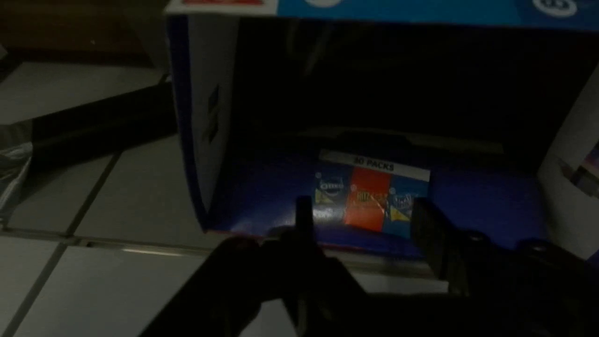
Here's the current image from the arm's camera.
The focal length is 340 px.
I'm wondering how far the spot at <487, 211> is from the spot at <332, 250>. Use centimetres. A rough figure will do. 11 centimeters
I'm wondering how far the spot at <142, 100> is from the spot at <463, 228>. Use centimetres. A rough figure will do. 31 centimeters
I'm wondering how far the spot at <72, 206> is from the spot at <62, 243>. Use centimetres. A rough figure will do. 4 centimeters
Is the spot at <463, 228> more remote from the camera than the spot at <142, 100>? No
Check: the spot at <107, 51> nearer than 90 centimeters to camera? Yes
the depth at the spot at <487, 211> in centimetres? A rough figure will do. 24 centimeters
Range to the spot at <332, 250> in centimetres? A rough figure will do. 26 centimeters
